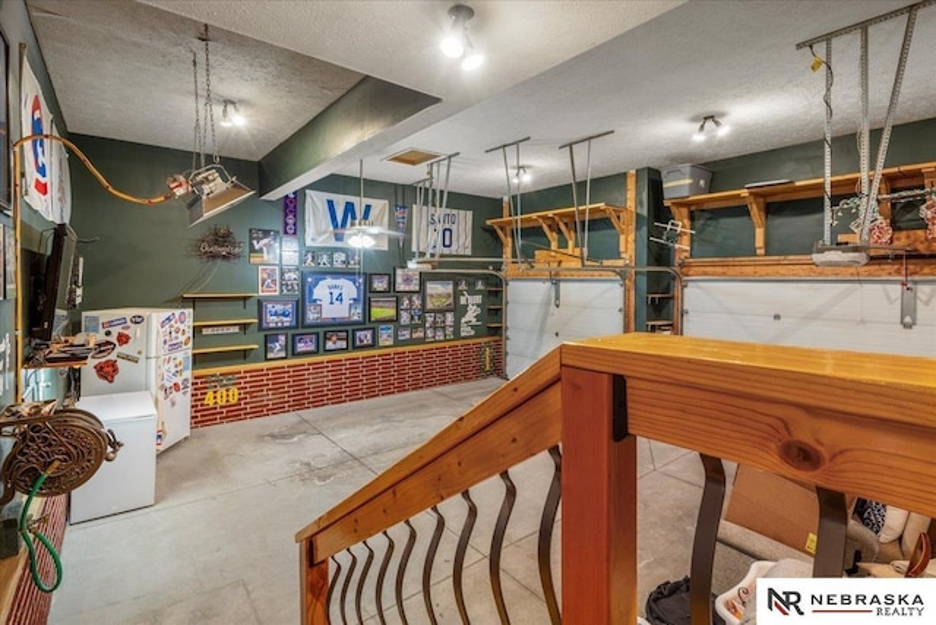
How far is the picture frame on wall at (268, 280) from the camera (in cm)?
579.9
